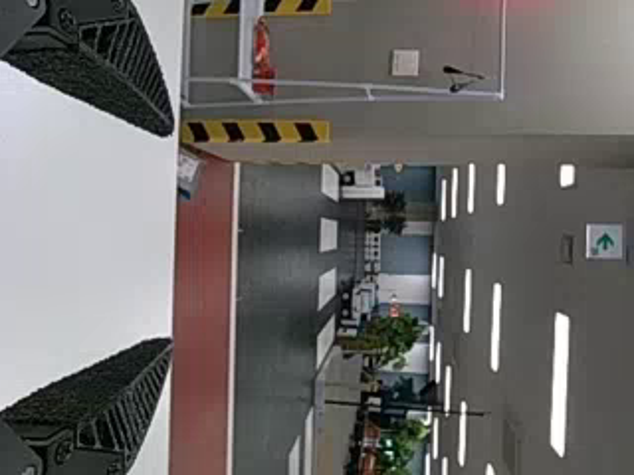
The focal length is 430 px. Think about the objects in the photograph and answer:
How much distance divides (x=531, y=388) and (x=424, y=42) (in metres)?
3.98

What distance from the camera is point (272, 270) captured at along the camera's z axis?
416.7cm

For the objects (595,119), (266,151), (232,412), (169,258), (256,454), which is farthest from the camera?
(256,454)

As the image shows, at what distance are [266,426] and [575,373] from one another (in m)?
2.80

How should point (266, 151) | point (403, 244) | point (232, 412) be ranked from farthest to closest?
point (403, 244) > point (232, 412) > point (266, 151)

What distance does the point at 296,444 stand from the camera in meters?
5.46

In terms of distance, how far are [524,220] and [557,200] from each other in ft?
3.51

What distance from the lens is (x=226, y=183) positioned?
2967mm

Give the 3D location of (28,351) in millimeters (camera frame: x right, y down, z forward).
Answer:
(-262, 104, 403)

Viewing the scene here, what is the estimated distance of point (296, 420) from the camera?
544.3cm

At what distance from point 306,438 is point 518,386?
2907 mm

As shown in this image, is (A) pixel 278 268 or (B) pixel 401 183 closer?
(A) pixel 278 268

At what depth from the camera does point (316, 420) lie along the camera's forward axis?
662.4 centimetres

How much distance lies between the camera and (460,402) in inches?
336.58

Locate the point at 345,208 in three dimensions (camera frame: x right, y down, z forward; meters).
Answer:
(0.704, -0.690, 10.276)

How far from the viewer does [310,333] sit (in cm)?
622.7

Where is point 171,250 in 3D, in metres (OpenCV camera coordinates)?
(-0.212, 0.019, 0.642)

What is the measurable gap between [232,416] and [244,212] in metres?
1.53

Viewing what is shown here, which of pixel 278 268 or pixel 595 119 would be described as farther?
pixel 278 268

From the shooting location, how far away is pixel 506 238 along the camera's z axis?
5758 millimetres

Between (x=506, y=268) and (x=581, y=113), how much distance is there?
4.19 metres

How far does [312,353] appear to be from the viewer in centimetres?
638.0

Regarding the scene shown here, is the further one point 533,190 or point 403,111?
point 533,190
